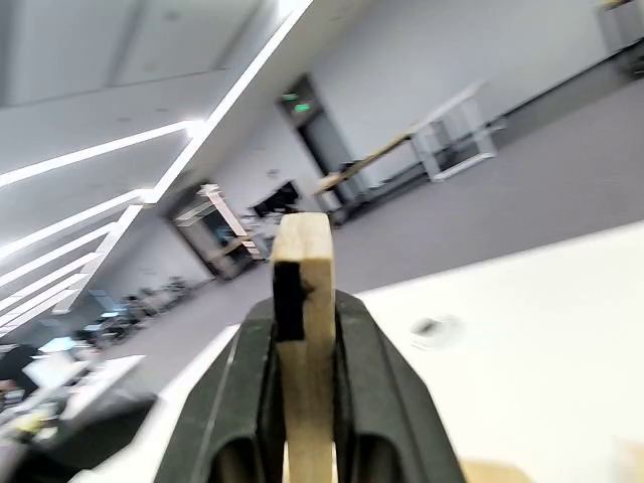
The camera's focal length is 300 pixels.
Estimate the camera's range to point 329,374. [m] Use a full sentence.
The z-distance from the camera to point 329,374 is 0.073m.
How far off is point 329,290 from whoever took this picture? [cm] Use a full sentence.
The depth of point 329,290 is 6.7cm.
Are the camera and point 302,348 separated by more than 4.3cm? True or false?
True
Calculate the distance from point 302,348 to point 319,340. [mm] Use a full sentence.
The 3D distance between point 302,348 and point 319,340 comes to 4mm.
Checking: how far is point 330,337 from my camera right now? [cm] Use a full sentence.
Relative to the camera, point 330,337 sits at a depth of 7.0cm.
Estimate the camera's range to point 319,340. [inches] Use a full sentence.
Point 319,340 lies at roughly 2.8in from the camera.
